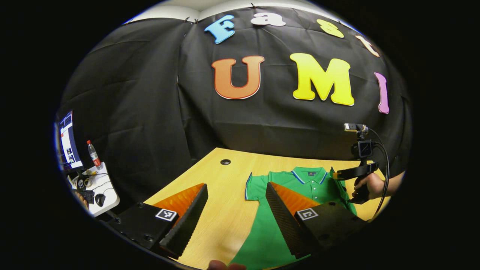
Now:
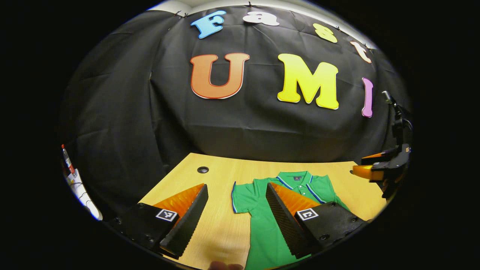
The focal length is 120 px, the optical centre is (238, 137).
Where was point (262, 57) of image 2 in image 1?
[276, 58]
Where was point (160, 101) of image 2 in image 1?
[188, 102]
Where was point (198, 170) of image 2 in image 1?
[221, 162]
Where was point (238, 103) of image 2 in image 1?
[258, 102]
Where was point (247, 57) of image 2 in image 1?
[262, 59]
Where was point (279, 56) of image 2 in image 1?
[291, 56]
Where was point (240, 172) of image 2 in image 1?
[258, 165]
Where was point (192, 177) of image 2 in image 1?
[214, 169]
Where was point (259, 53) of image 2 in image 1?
[272, 54]
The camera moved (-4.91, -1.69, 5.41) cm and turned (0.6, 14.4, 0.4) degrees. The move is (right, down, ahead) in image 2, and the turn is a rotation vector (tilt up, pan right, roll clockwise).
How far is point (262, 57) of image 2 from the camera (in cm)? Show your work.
Same point in image 1: (276, 58)
Lens distortion: too large to triangulate
Depth by eye ≈ 45.1 cm
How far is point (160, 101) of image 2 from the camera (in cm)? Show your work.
Same point in image 1: (188, 102)
Lens distortion: too large to triangulate
Depth by eye ≈ 51.2 cm
